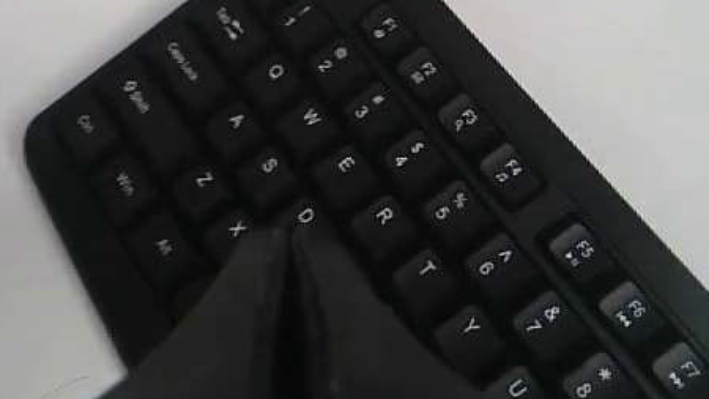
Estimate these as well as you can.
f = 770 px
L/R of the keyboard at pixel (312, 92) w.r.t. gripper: right
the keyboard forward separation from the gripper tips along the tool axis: 12.7 cm
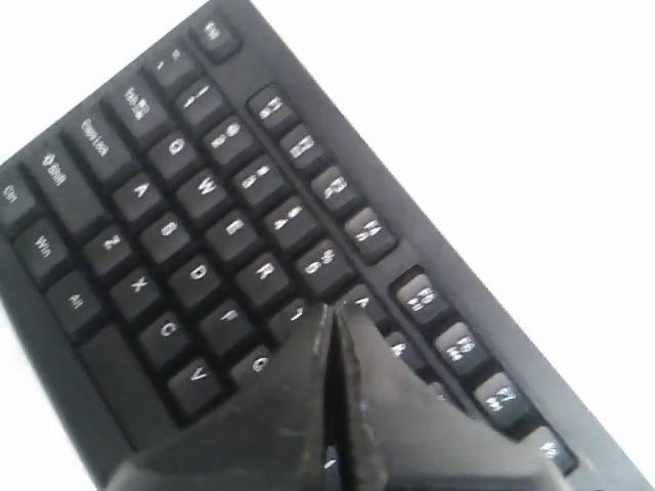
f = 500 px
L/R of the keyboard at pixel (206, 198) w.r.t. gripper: left
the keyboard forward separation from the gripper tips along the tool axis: 7.0 cm
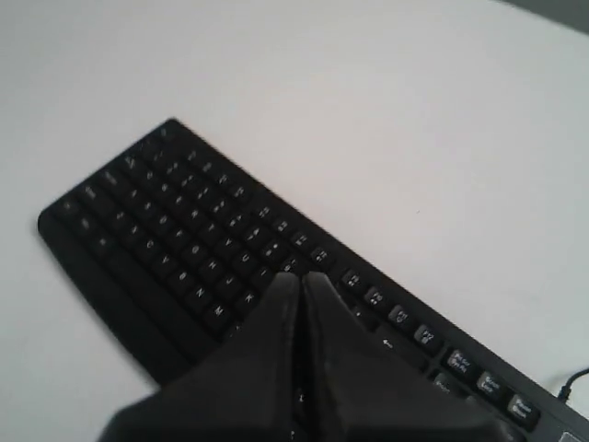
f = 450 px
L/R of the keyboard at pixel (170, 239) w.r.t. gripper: left
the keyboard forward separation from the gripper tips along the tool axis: 20.3 cm
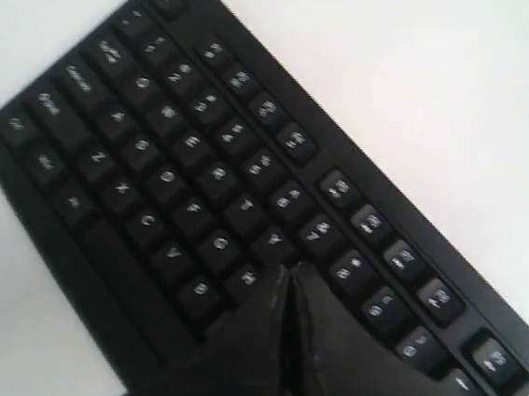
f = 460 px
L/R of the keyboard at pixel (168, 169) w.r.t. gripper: left
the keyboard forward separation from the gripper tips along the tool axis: 9.7 cm
